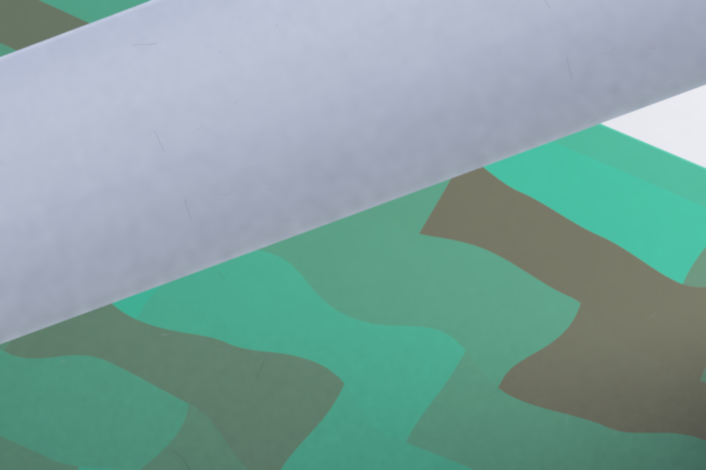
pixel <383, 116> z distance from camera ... 56 centimeters
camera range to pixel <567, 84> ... 56 centimeters
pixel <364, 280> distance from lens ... 98 centimeters
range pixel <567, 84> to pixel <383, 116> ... 4 centimeters
